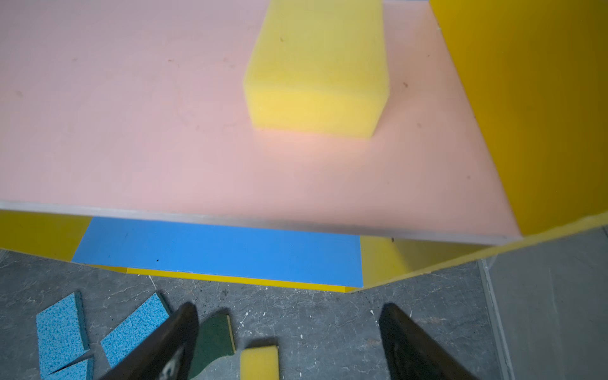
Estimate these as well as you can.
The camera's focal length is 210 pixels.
How far off is the surface at column 538, row 22 from whoever took this picture? -> 0.094 m.
How far off is the surface at column 479, row 220 from whoever took this picture? -> 0.102 m.
How far off is the surface at column 500, row 271 from whoever took this picture? -> 0.477 m.
